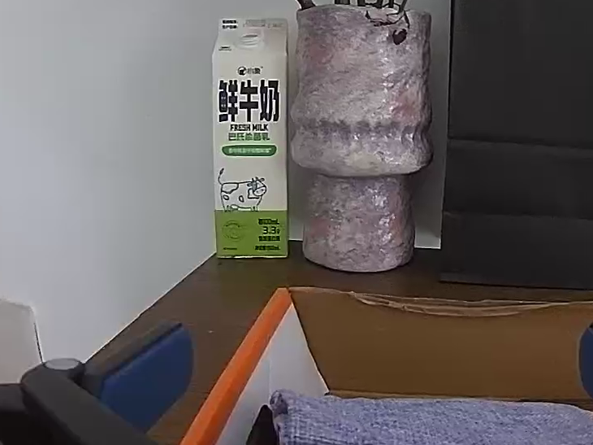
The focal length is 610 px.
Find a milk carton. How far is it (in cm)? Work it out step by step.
Location: (250, 57)
Opposite edges: (249, 19), (250, 256)
Span in the image = sqrt((250 - 249)^2 + (256 - 19)^2) = 237 px
Real span: about 23.0 cm
Distance = focal length * real span / span in the image = 610 * 23.0 / 237 = 59.2 cm
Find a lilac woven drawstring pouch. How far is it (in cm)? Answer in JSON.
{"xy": [435, 438], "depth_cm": 18.8}
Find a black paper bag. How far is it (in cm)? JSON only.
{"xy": [588, 42], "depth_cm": 49.7}
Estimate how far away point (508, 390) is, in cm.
32.8
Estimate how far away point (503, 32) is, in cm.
50.6
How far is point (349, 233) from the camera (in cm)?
55.3
